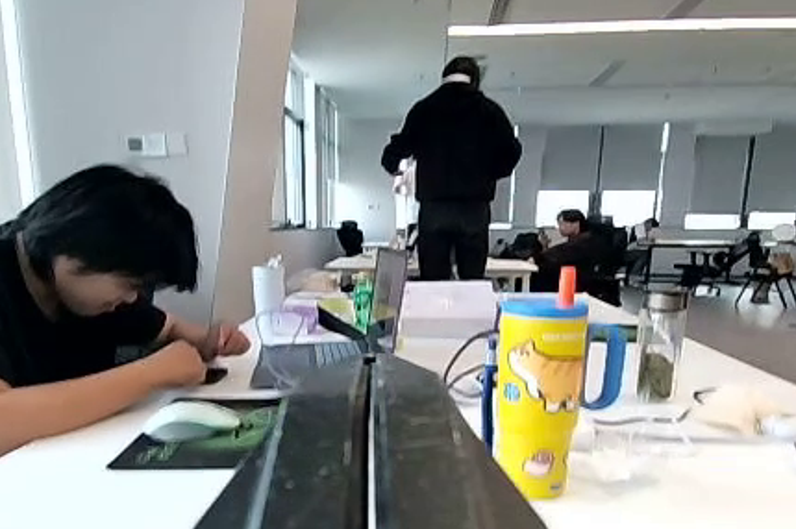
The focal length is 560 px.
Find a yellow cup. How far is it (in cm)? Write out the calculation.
Location: (543, 350)
Endpoints: (555, 495), (563, 305)
Span in pixels = sqrt((563 - 555)^2 + (495 - 305)^2) = 190 px
Physical span: about 19.7 cm
Depth = focal length * physical span / span in pixels = 560 * 19.7 / 190 = 58.1 cm
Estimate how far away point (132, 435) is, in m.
0.744
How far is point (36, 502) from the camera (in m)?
0.577
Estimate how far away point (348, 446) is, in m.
0.068
